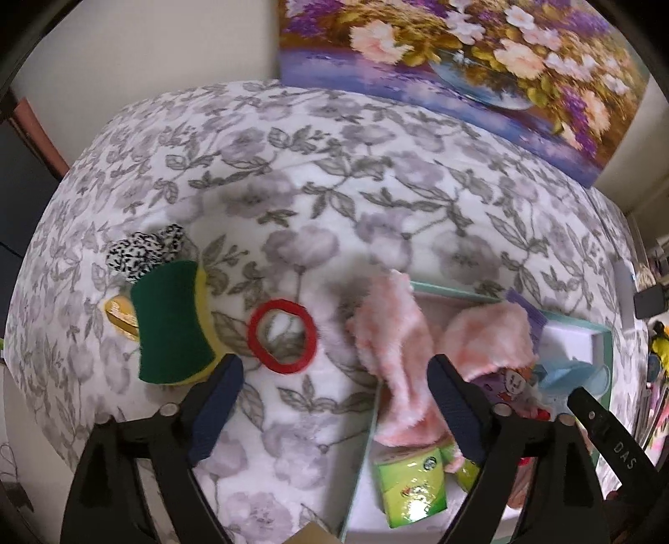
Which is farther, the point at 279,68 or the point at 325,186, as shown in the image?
the point at 279,68

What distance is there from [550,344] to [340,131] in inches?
13.59

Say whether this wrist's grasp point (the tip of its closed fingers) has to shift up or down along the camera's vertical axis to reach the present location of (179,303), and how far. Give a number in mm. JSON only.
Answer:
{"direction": "up", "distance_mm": 23}

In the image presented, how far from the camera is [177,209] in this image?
0.227m

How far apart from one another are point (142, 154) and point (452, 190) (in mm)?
452

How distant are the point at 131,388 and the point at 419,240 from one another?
316mm

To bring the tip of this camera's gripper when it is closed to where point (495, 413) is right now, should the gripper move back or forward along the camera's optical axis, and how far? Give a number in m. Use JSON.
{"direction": "back", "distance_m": 0.066}

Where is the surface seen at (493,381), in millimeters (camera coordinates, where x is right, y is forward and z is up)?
(116, 151, -69)

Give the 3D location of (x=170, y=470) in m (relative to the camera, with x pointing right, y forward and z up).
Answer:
(-0.043, 0.044, -0.048)

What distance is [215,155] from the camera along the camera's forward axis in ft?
0.889

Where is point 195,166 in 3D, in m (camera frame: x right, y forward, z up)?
(-0.175, 0.266, 0.153)

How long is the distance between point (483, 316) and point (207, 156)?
13.77 inches

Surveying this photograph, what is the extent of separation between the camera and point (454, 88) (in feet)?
0.854

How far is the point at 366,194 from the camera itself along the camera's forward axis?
244 millimetres

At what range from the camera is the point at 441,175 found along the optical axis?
0.244m

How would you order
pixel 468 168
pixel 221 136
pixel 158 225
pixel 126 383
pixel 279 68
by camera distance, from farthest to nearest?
pixel 279 68 > pixel 221 136 > pixel 468 168 > pixel 158 225 > pixel 126 383

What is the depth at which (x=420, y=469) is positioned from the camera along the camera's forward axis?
141 millimetres

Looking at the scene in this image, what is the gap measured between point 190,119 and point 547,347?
22.80 inches

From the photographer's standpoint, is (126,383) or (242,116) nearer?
(126,383)

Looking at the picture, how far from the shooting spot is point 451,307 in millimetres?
202

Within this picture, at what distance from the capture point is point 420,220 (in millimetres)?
234

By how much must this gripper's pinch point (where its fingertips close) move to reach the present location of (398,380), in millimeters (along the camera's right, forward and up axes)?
(39, 10, -20)

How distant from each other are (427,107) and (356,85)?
11.3 cm

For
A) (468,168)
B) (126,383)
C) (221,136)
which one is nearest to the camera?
(126,383)

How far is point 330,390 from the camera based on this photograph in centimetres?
18.7

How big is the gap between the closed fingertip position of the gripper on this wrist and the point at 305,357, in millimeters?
56

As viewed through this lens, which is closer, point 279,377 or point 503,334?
point 503,334
